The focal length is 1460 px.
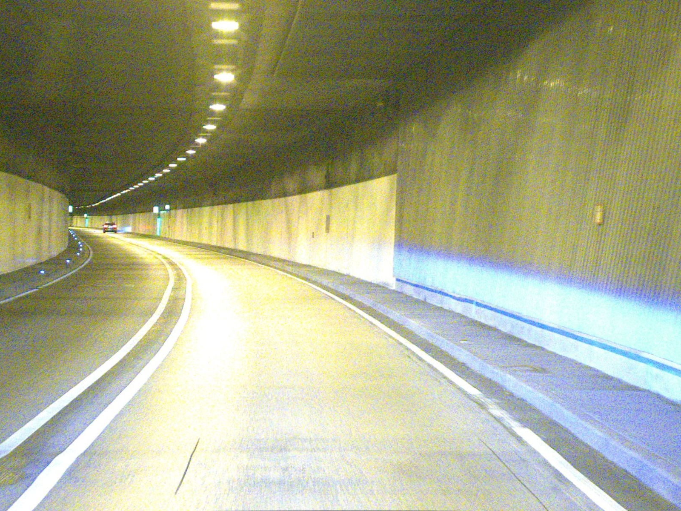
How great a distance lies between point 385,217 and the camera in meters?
37.2

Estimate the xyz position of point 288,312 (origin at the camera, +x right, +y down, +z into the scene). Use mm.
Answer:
(-903, 992, 25559)

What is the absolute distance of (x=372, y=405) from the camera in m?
12.4

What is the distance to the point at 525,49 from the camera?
64.1 ft

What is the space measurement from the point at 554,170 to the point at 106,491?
398 inches

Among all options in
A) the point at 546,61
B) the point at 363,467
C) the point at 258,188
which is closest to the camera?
the point at 363,467

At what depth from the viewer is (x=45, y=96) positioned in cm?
3956

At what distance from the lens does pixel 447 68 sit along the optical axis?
2715 centimetres

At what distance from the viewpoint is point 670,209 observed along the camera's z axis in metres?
12.3

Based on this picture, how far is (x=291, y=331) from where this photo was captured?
69.7ft

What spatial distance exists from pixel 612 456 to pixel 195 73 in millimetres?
24230

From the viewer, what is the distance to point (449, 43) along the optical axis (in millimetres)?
26209

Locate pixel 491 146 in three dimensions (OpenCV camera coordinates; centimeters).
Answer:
(232, -166, 2239)

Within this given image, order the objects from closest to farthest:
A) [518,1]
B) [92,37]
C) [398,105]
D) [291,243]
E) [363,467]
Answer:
[363,467] → [518,1] → [92,37] → [398,105] → [291,243]

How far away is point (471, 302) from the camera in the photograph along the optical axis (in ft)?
79.5

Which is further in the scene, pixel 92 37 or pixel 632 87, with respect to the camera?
pixel 92 37

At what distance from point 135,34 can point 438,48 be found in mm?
5667

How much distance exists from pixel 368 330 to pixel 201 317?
372cm

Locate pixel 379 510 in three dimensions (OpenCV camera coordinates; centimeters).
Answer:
(21, 136, 786)

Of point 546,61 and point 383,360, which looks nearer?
point 383,360

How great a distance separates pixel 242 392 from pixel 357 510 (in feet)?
18.8

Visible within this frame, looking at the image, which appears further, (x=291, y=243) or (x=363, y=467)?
(x=291, y=243)

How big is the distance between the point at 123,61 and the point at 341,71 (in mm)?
4719
